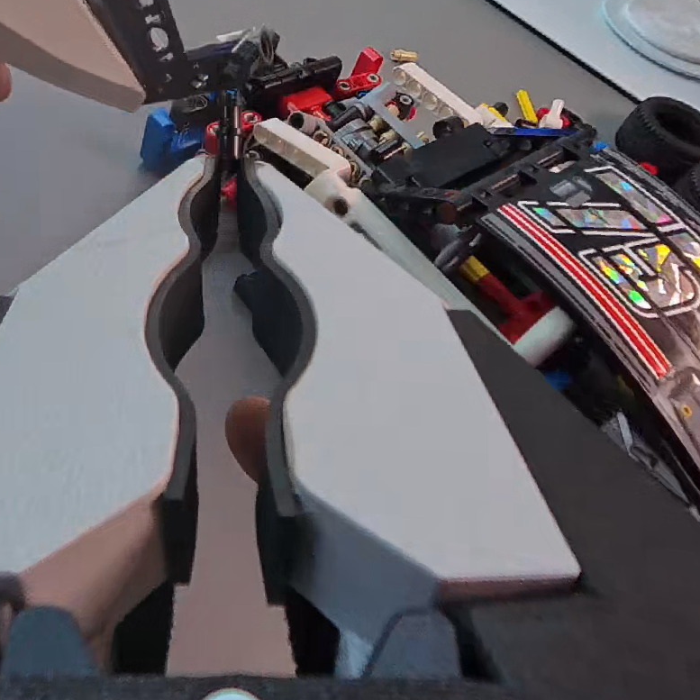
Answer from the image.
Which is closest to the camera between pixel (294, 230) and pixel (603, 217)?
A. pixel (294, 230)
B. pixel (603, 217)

A

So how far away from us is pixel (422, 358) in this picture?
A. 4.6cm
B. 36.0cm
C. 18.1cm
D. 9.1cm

D

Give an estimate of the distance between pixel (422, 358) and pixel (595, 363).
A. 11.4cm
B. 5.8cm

A

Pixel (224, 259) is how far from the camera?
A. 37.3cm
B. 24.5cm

B

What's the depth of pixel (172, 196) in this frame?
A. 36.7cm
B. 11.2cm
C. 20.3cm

B

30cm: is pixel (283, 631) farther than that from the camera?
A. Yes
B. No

B

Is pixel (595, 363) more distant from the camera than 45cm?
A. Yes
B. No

B

